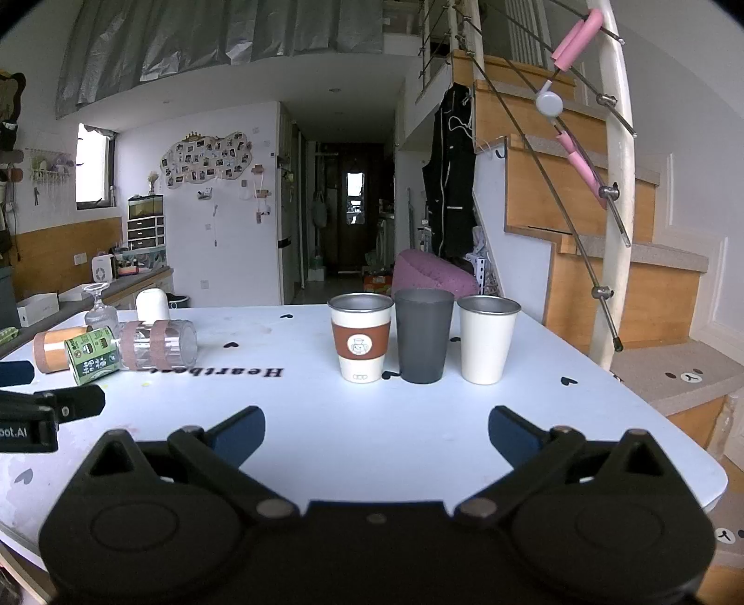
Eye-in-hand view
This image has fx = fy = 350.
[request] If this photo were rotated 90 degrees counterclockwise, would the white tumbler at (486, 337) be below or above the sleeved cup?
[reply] Above
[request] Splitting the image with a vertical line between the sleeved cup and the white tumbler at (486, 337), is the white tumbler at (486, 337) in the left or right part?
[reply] Right
